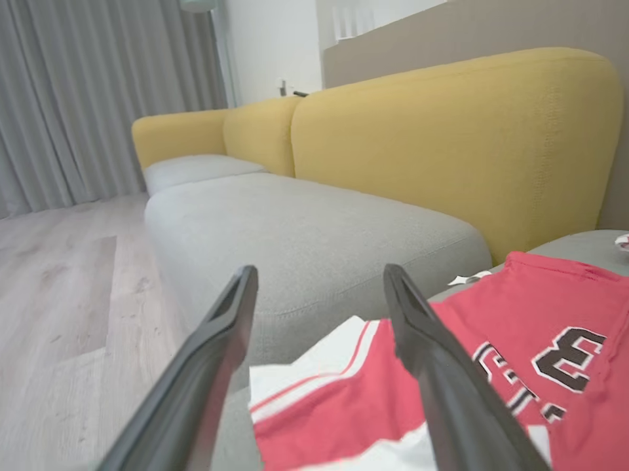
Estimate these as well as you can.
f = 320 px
[request] Tell me the distance between the spot at (420, 201) and the spot at (142, 18). Report lengths in cm. Digits only.
[reply] 314.8
[request] Next: the spot at (576, 381) or the spot at (43, 104), which is closer to the camera?
[reply] spot at (576, 381)
[request] Not the pixel distance, the real one: how far is the spot at (123, 284) from the spot at (329, 279)? Report lengths in cm. Digits only.
[reply] 114.6
[request] Determine whether the spot at (142, 18) is positioned farther from the camera than the spot at (329, 279). (Y/N)
[reply] Y
[request] The spot at (123, 284) or the spot at (10, 413): which one is farther away from the camera?
[reply] spot at (123, 284)
[request] What's the depth to the spot at (420, 201)? Report lengths in cm. Digits only.
[reply] 85.6
[request] Could you work out the distance between the spot at (43, 104) and the spot at (576, 381)? Report lengths in cm. Digits only.
[reply] 358.2
